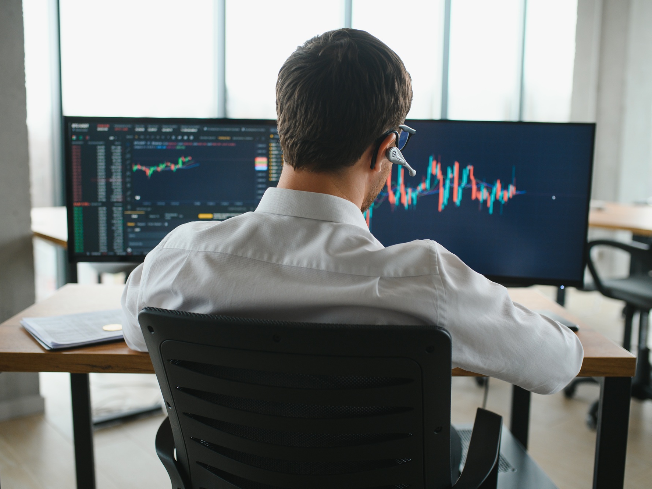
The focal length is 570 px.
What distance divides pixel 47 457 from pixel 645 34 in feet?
18.2

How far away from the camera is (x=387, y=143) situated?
36.0 inches

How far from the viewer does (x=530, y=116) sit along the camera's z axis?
18.0 feet

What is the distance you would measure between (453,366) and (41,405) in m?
2.12

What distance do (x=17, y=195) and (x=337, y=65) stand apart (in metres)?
1.82

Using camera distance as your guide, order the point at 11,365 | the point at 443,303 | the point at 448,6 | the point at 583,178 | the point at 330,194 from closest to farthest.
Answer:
the point at 443,303 < the point at 330,194 < the point at 11,365 < the point at 583,178 < the point at 448,6

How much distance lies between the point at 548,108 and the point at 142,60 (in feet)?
12.4

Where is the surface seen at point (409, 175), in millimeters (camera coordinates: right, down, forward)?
(203, -168, 1379)

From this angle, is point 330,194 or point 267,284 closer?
point 267,284

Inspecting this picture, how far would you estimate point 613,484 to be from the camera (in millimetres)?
1110

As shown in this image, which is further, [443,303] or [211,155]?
[211,155]

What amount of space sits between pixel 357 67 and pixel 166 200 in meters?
0.78

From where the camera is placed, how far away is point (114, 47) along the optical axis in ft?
11.9

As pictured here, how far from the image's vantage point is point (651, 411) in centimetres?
248

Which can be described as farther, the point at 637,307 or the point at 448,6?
the point at 448,6

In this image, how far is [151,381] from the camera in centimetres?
274

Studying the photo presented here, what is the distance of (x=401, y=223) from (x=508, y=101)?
14.8 ft

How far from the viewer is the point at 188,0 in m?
3.91

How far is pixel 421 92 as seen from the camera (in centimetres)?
509

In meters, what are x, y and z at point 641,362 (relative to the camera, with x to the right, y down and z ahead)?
(1.39, 0.52, 2.52)

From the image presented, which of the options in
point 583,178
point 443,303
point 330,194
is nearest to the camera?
point 443,303

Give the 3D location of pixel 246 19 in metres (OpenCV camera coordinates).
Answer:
(-0.58, -1.63, 4.11)

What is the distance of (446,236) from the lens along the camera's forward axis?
1.40 m
